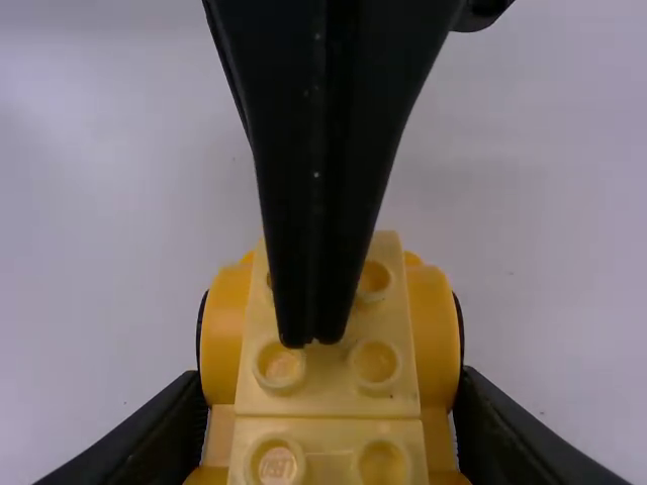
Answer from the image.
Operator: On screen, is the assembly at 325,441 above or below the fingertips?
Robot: Below.
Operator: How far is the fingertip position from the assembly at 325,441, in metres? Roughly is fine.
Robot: 0.03 m.
